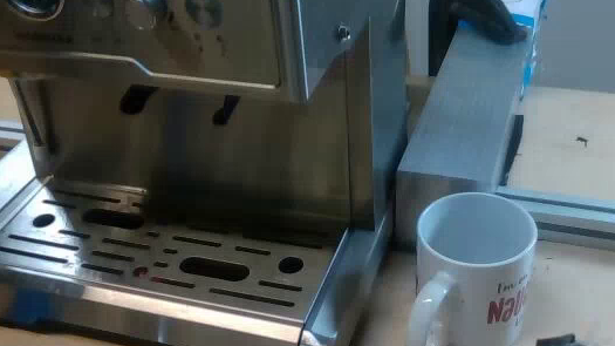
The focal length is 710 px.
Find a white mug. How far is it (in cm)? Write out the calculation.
Pixel: (477, 239)
Opposite edges: (417, 278), (526, 288)
Span in pixels = sqrt((526 - 417)**2 + (288 - 278)**2) = 109 px
Physical span ~ 7.5 cm
Depth = focal length * physical span / span in pixels = 710 * 7.5 / 109 = 48.9 cm
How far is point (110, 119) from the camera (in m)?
0.587
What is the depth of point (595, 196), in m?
0.662
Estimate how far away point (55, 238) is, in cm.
58.2
